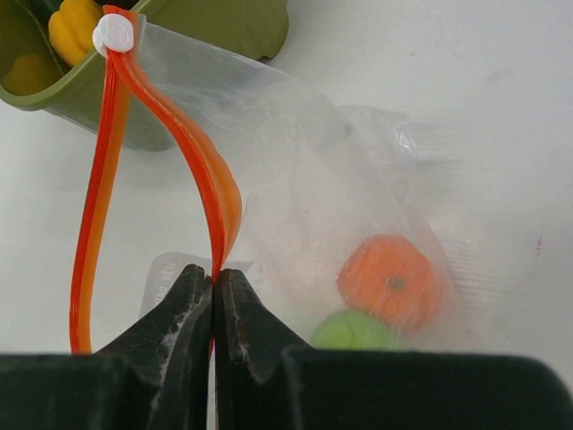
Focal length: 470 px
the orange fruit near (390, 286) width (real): 7.4 cm.
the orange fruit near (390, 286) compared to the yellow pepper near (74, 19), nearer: The orange fruit.
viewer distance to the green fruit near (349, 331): 34.0 cm.
